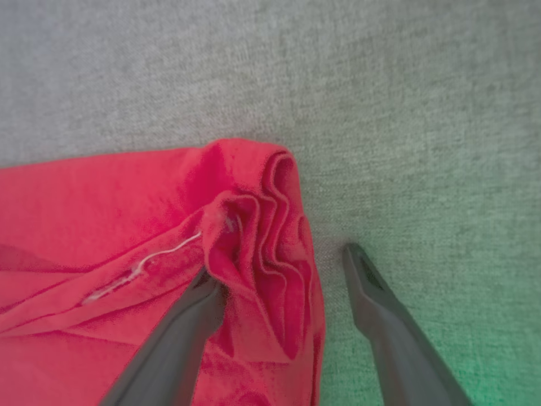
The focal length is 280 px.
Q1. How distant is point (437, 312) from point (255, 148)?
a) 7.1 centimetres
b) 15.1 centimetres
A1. a)

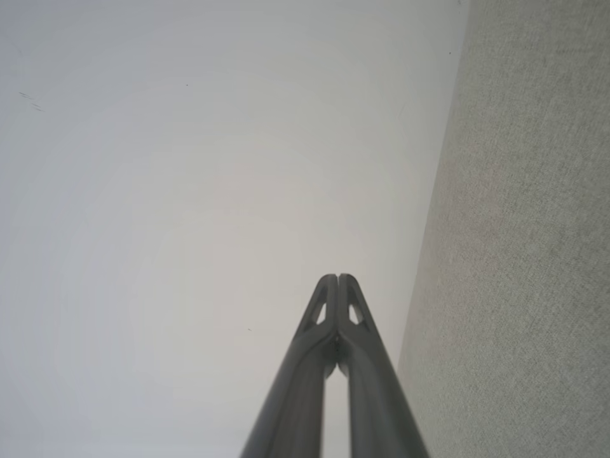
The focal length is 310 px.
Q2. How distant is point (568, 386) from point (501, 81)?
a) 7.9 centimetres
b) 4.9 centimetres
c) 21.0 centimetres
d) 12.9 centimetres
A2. c)

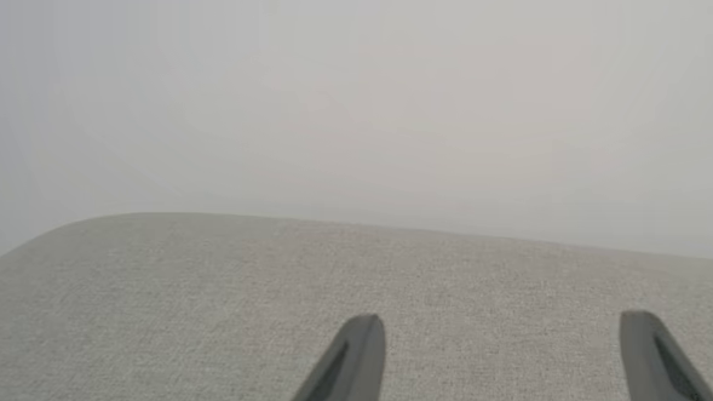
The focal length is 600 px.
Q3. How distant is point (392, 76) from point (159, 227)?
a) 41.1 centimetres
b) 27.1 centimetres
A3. b)

